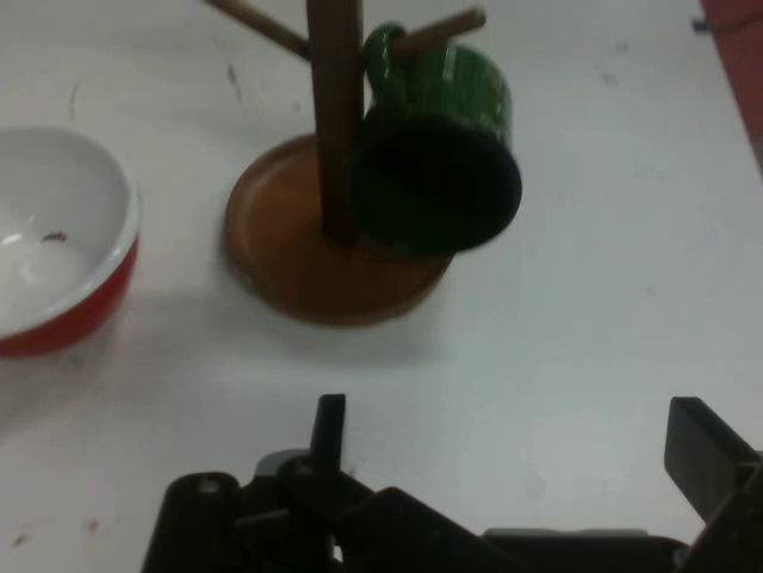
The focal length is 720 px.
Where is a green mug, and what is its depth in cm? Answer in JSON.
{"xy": [433, 172], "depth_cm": 39.5}
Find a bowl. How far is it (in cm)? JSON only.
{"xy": [69, 209], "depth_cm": 44.7}
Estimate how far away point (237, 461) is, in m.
0.388
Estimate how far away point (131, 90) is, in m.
0.546
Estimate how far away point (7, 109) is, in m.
0.533
